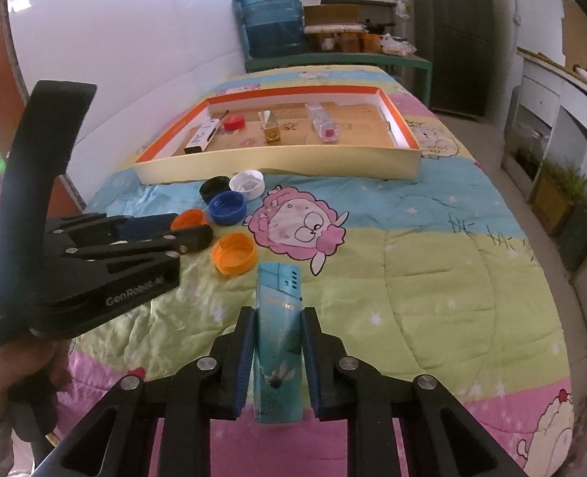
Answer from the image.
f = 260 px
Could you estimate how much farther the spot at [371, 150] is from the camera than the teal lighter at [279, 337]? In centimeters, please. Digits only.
9.8
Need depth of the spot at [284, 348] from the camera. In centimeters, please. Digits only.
10.4
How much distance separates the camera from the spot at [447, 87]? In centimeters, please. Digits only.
151.3
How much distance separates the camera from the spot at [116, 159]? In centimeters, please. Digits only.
32.7
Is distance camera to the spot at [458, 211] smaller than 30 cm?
yes
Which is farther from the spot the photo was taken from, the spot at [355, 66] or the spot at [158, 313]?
spot at [355, 66]
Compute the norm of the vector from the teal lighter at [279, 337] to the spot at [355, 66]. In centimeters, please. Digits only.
84.2
